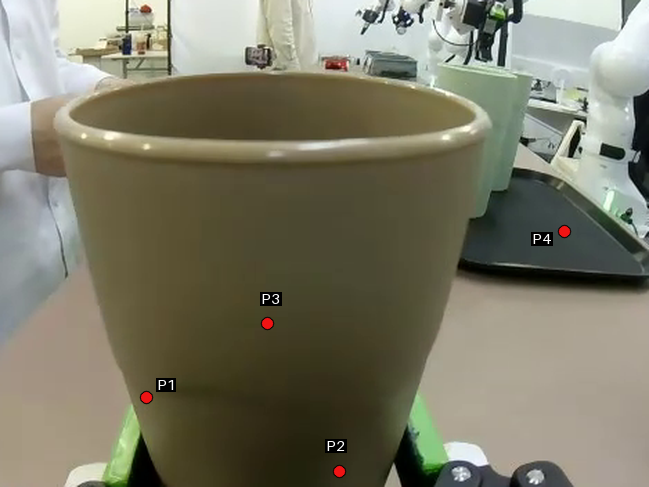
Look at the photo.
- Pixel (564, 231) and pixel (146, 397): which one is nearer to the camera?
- pixel (146, 397)
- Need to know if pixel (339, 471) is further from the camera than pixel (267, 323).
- yes
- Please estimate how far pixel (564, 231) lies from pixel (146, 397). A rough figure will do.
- 54 centimeters
